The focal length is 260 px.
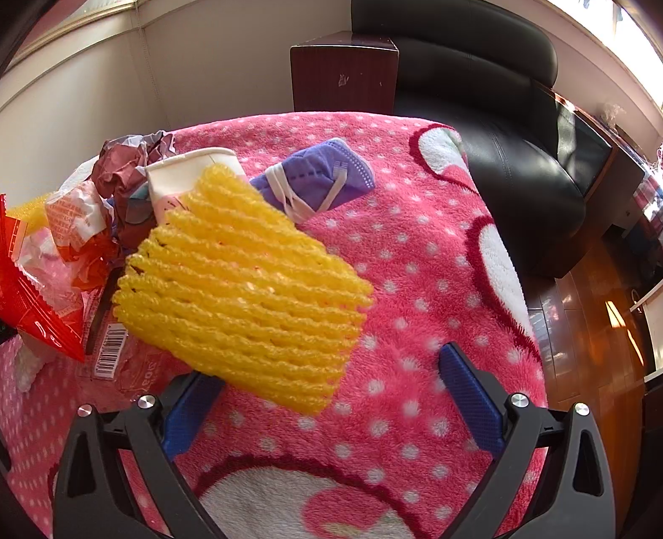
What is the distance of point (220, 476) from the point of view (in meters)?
0.078

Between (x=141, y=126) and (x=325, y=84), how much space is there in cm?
116.2

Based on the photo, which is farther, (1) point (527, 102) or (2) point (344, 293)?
(1) point (527, 102)

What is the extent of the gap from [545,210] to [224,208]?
2.206 feet

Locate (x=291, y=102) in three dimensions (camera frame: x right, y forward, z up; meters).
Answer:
(-0.193, 1.043, 0.794)

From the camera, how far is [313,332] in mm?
75

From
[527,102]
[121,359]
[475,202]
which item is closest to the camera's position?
[121,359]

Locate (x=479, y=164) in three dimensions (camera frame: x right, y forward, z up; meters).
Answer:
(0.309, 0.449, 0.221)

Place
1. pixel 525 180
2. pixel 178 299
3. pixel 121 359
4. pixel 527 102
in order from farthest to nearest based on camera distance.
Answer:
pixel 527 102 → pixel 525 180 → pixel 121 359 → pixel 178 299

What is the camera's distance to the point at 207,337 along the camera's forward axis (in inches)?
2.51

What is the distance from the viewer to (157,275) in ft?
0.202

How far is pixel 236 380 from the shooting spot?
6.8 cm

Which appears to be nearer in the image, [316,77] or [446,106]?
[316,77]

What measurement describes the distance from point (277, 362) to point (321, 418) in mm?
45

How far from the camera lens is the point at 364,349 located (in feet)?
0.370

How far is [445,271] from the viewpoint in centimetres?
12.7

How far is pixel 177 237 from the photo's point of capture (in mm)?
63

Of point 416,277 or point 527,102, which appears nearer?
point 416,277

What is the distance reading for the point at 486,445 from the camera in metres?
0.060

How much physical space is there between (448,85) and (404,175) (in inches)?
30.30

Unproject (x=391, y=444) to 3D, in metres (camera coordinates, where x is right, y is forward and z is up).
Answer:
(0.025, 0.087, -0.072)

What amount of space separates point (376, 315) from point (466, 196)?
10.8 centimetres

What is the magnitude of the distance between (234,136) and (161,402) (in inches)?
8.84
